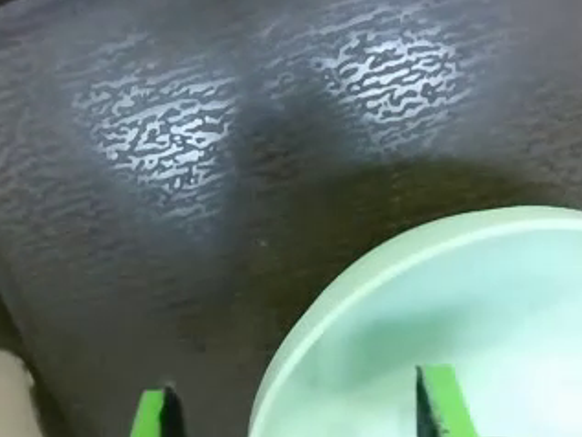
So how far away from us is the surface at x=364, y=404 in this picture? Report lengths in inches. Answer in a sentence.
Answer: Along the camera's viewing axis, the surface at x=364, y=404 is 6.7 inches out.
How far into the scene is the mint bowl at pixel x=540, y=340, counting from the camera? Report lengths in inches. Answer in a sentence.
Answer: From the lens, the mint bowl at pixel x=540, y=340 is about 6.5 inches away.
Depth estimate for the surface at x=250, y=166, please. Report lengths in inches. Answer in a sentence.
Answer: The range from the camera to the surface at x=250, y=166 is 6.5 inches.
